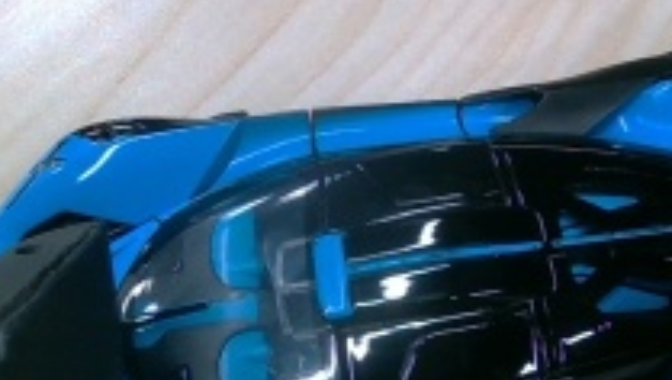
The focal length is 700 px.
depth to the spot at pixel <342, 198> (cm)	10
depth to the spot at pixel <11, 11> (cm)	15
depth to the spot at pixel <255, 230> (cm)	10
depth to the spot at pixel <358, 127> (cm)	11
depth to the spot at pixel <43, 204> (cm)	11
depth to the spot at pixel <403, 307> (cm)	9
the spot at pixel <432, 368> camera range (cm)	9
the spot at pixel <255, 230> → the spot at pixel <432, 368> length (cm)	3
